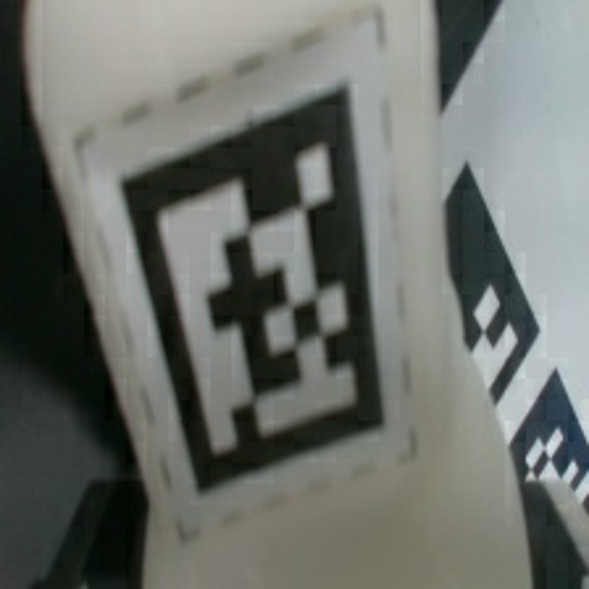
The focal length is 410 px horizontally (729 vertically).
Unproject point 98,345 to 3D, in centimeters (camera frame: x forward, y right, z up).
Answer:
(8.1, -3.9, -0.6)

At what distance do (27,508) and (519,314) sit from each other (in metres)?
0.127

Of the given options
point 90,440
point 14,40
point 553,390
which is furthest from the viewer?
point 553,390

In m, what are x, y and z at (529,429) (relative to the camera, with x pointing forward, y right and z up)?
(0.139, 0.077, -0.026)

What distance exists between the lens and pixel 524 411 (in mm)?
135

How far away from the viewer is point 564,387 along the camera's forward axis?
0.140 metres

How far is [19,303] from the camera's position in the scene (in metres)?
0.074

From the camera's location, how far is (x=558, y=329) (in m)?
0.129

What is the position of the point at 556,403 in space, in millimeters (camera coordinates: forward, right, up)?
(140, 87, -22)

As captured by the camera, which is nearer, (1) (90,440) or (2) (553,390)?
(1) (90,440)

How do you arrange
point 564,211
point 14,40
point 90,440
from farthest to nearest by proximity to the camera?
point 564,211 → point 90,440 → point 14,40

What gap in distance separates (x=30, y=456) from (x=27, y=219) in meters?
0.029

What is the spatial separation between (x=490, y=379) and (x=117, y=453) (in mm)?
102

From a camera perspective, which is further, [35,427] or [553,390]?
[553,390]

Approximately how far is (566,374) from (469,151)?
0.071 meters

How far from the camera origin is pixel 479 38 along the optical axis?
91 millimetres

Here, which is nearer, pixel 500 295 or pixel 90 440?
pixel 90 440

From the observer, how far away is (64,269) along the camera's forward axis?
0.074 meters

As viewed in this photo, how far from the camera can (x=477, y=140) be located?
0.322 ft

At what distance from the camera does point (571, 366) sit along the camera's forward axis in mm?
137

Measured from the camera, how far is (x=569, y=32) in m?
0.099

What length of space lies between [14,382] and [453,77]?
0.311 feet
